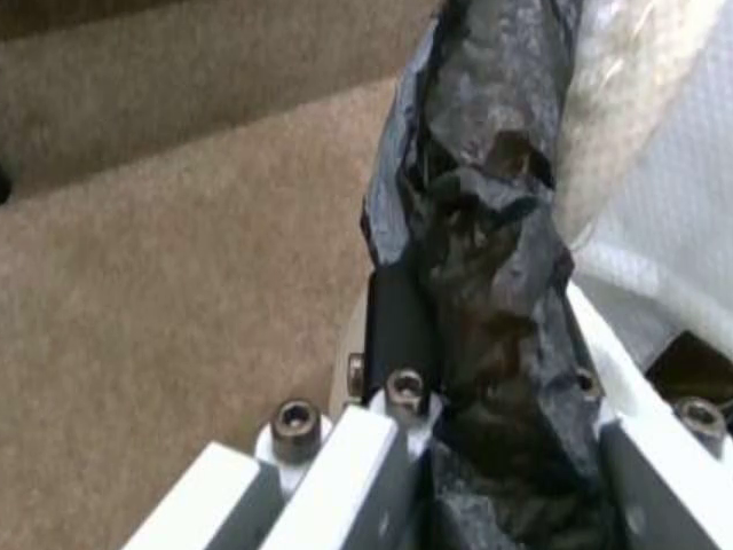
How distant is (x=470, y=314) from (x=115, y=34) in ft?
1.749

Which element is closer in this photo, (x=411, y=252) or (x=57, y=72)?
(x=411, y=252)

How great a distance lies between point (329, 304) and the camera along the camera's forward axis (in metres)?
0.483

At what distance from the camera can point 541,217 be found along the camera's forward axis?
96mm

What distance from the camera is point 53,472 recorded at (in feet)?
1.297

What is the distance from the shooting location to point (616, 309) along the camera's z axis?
8.18 inches

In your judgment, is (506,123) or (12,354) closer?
(506,123)

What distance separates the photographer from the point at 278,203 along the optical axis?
507 millimetres

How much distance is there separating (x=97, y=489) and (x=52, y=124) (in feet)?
0.779

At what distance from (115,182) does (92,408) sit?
145mm

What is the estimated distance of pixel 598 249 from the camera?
0.662 ft

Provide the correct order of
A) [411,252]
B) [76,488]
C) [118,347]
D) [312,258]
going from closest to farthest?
[411,252]
[76,488]
[118,347]
[312,258]

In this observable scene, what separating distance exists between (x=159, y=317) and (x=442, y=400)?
39.4 centimetres

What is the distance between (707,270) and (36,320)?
0.436 metres

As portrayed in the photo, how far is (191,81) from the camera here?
0.531 metres

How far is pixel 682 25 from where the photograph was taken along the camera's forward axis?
11.5 cm

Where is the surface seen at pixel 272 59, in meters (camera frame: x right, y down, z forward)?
(-0.093, -0.162, 0.561)

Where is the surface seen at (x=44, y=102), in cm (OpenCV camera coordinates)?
(-27.3, -11.1, 48.9)

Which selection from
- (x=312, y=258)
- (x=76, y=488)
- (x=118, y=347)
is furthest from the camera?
(x=312, y=258)

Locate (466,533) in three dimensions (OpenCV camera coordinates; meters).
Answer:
(0.015, 0.028, 0.082)

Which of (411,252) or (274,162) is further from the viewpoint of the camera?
(274,162)

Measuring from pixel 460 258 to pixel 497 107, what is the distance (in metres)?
0.022

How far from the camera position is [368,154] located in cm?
54.7
